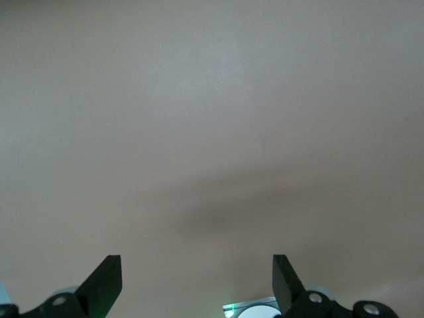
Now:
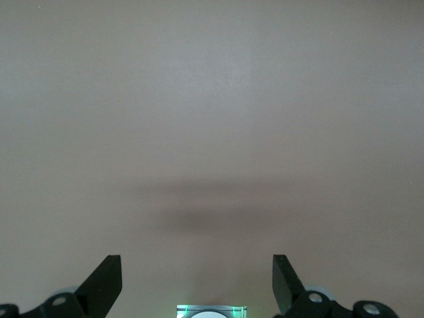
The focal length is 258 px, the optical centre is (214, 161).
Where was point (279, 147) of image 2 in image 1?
[288, 124]
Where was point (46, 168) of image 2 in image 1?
[64, 200]
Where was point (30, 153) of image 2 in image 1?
[46, 189]
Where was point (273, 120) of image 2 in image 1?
[275, 98]
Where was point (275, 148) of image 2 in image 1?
[283, 127]
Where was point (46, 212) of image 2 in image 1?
[75, 242]
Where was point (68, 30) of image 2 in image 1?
[51, 61]
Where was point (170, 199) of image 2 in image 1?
[190, 203]
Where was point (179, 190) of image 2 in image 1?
[196, 192]
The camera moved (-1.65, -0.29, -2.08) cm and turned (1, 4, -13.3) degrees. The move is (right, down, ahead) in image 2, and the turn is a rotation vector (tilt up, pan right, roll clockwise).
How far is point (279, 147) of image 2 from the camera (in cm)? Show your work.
In image 1: (288, 124)
Lens distortion: small
Without the rotation = (288, 124) rotated by (-1, -4, 13.3) degrees = (275, 145)
Disparity in x = 275 - 279 = -4 px, too small to triangulate
Depth ≈ 63.3 cm
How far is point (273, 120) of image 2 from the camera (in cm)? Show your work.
In image 1: (275, 98)
Lens distortion: small
Without the rotation = (275, 98) rotated by (-1, -4, 13.3) degrees = (268, 117)
Disparity in x = 268 - 273 = -5 px, too small to triangulate
Depth ≈ 62.0 cm
